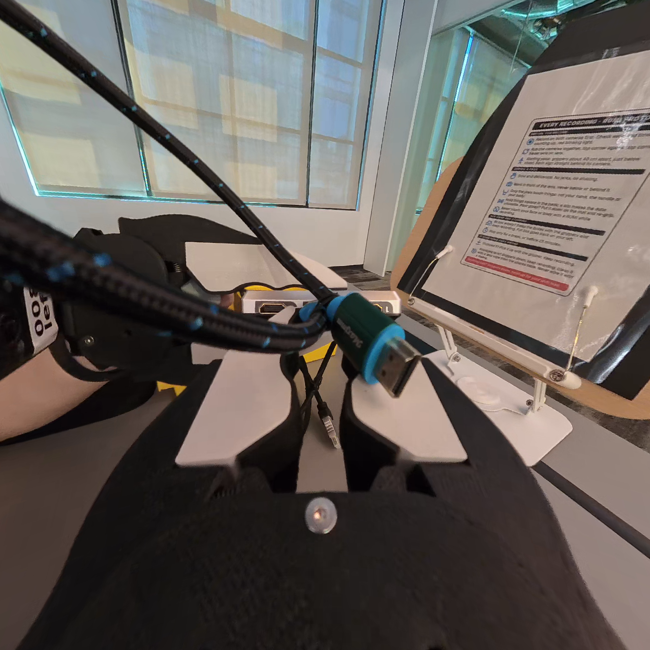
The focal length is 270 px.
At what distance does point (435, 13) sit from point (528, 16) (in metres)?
0.974

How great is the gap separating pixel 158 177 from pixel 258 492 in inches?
116.70

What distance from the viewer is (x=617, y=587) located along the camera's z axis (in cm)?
23.5

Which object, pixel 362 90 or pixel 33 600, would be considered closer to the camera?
pixel 33 600

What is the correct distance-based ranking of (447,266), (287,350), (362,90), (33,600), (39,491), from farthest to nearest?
1. (362,90)
2. (447,266)
3. (39,491)
4. (33,600)
5. (287,350)

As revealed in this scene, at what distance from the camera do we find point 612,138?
26.8cm

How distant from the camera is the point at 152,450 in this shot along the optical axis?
6.5cm

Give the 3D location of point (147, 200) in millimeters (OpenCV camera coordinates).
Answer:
(-1498, -1049, 2305)

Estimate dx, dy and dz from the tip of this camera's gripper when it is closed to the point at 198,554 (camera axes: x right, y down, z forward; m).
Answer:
(-0.020, 0.045, -0.100)

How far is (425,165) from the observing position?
3232 millimetres

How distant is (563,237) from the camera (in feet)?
0.953

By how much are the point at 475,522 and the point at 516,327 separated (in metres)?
0.323

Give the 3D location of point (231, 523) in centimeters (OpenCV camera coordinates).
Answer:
(-1.7, 3.6, 4.9)

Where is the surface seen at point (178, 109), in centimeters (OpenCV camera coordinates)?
(-118.9, -175.4, 221.9)

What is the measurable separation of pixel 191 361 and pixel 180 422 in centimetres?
9.5

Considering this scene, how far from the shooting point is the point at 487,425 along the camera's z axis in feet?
0.235

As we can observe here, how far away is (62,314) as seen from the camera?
0.455 ft

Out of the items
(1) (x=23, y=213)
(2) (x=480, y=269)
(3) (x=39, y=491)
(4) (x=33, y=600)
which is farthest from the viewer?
(2) (x=480, y=269)

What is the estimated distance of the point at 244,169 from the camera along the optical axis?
8.692ft

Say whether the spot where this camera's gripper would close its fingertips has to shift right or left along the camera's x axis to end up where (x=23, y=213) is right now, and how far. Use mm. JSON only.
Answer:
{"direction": "left", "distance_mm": 40}

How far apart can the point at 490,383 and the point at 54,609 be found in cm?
53.6

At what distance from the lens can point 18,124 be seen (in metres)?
1.827

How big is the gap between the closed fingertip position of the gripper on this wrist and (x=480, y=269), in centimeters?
29.4

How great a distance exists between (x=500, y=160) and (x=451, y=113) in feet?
14.610

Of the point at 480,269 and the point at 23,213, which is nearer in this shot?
the point at 23,213

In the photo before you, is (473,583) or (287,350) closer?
(473,583)

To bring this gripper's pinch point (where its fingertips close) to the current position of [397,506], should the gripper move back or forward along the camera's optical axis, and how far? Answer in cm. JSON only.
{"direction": "back", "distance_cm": 9.4}
